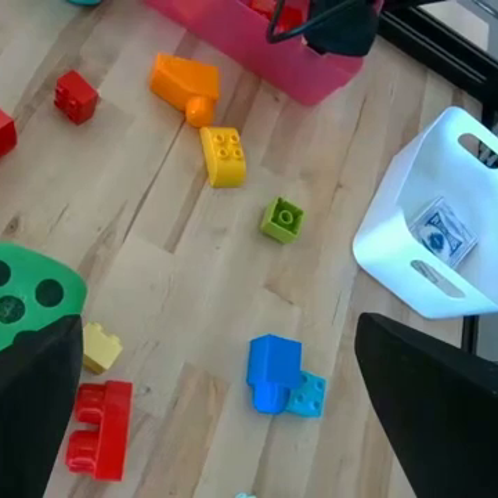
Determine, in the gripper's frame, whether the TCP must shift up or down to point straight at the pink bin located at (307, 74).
Up
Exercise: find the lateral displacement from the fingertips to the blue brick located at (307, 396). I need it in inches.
Right 3.6 inches
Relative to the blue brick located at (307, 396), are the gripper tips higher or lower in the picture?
Higher
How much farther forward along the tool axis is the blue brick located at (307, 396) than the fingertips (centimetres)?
Roughly 20.8 centimetres
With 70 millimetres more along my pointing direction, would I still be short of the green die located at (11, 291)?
Yes
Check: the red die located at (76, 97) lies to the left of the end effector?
Yes
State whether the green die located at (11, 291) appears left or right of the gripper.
Left
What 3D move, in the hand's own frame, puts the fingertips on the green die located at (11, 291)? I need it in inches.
Left 4.4 inches, down 2.2 inches and forward 5.6 inches
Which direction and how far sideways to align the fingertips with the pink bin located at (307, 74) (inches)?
Right 4.6 inches
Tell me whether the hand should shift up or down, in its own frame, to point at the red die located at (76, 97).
Up
